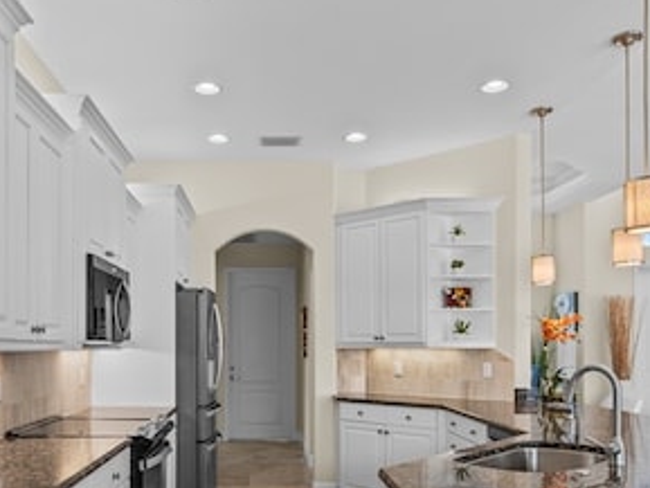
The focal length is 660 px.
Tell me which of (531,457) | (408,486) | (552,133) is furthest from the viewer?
(552,133)

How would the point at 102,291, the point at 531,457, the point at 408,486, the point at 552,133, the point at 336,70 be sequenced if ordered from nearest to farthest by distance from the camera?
the point at 408,486 → the point at 531,457 → the point at 102,291 → the point at 336,70 → the point at 552,133

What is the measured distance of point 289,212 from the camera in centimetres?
588

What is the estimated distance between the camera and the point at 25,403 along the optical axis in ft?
10.7

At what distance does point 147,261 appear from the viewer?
4549 mm

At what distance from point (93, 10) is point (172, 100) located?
1180 mm

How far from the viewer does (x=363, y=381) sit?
5.87 metres

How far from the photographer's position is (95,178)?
338cm

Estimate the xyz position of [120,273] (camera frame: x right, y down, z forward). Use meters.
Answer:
(-1.18, 0.17, 3.67)

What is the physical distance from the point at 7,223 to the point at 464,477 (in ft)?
5.91

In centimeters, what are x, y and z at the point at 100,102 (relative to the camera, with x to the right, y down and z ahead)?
(-148, -91, 428)

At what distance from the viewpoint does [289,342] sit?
348 inches

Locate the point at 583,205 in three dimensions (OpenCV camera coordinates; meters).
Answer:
(2.90, -0.39, 8.02)

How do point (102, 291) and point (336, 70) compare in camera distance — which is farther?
point (336, 70)

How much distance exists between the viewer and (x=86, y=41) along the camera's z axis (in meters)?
3.44

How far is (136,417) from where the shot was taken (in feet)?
12.7

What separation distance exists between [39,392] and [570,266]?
658 cm

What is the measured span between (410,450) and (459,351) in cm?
99

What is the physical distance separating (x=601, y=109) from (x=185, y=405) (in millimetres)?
3503

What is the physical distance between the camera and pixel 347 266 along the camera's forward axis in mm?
5804

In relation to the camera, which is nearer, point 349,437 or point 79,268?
point 79,268

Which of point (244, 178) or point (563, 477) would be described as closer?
point (563, 477)

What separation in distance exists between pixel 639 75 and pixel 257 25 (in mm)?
2380
